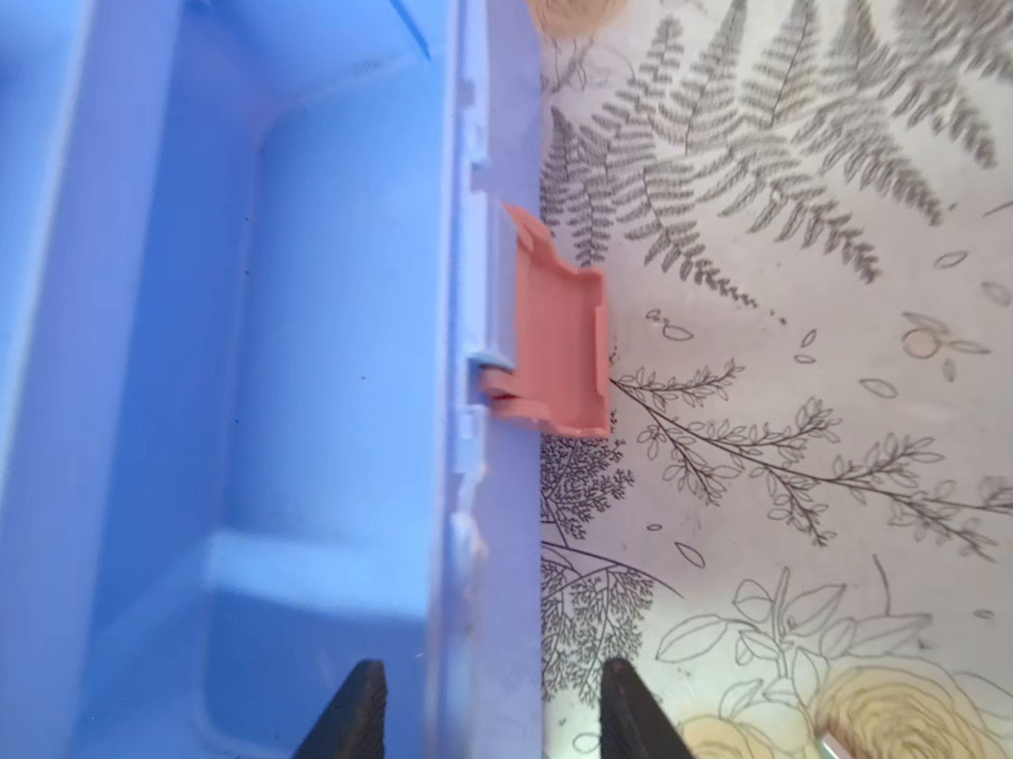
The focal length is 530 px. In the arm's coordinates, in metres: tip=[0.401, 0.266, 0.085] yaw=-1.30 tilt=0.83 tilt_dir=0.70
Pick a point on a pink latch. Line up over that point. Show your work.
Pink latch: pixel (550, 392)
Going straight down, the gripper lands at: (491, 690)
Error right in the image ≈ 0.005 m
Error up in the image ≈ 0.058 m
Image right, in the arm's axes = (cos(yaw), sin(yaw)) = (cos(-1.30), sin(-1.30)) = (0.267, -0.964)
Image up, in the arm's axes = (-sin(yaw), cos(yaw)) = (0.964, 0.267)
Move = error right × image right + error up × image up = 0.005 × (0.267, -0.964) + 0.058 × (0.964, 0.267) = (0.057, 0.011) m
New position = tip + move = (0.401, 0.266) + (0.057, 0.011) = (0.458, 0.277) m
Distance to move = √(0.057² + 0.011²) = 0.058 m
Lined up already (within 0.02 m)? 0.058 ≥ 0.02, so no
